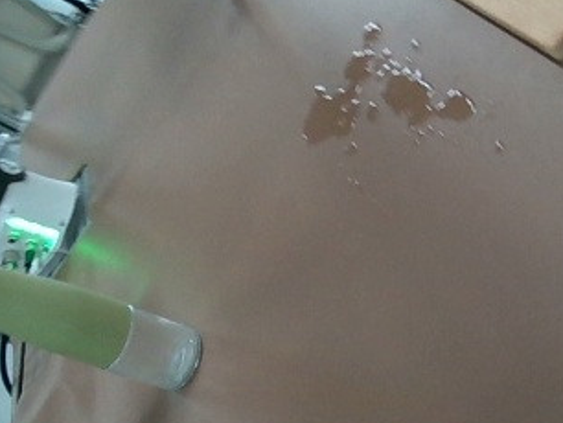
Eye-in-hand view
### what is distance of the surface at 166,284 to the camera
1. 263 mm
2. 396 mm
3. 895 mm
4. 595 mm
3. 895 mm

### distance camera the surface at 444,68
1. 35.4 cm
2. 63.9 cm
2. 63.9 cm

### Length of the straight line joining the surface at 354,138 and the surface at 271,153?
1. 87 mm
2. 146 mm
2. 146 mm

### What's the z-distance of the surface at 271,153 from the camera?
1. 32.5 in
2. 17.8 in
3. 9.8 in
1. 32.5 in

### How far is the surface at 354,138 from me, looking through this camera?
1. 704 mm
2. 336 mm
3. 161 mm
1. 704 mm

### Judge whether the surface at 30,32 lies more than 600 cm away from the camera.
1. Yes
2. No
2. No

